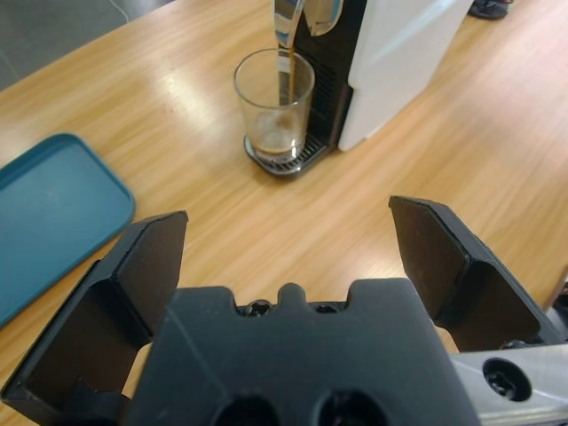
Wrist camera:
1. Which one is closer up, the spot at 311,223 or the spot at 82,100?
the spot at 311,223
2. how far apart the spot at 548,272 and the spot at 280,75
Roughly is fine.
35 centimeters
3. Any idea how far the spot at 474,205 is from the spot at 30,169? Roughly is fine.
53 centimeters
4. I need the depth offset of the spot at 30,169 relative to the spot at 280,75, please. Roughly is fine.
5 centimeters
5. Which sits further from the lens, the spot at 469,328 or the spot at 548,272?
the spot at 548,272
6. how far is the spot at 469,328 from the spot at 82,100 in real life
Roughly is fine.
48 centimeters
